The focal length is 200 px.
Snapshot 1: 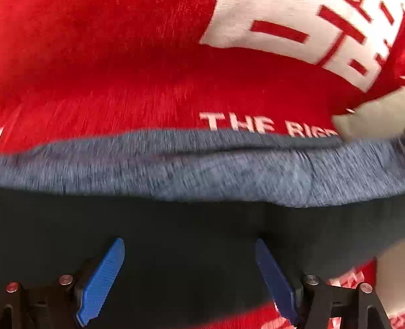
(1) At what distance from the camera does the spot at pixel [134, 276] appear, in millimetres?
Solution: 133
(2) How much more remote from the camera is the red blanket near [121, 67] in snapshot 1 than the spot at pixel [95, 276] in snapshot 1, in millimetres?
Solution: 115
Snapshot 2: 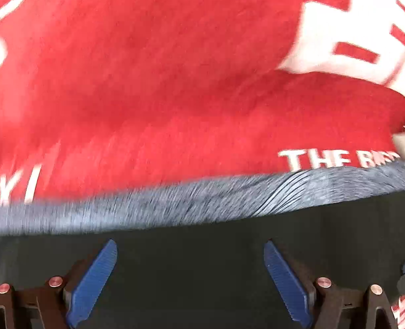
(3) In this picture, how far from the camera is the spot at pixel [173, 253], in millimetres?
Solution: 129
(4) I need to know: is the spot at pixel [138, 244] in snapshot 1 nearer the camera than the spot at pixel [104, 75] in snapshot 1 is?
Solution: Yes.
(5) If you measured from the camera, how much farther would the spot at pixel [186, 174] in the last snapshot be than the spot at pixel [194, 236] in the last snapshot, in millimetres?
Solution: 41
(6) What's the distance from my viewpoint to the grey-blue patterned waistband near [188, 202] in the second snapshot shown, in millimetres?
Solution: 145
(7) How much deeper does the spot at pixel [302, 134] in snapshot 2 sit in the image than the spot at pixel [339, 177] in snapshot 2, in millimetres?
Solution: 40
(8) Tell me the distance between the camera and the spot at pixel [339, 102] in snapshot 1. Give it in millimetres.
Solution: 284
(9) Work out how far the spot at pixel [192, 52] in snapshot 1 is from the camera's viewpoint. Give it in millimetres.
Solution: 192
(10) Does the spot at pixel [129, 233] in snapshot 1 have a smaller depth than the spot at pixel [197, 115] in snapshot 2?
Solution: Yes.
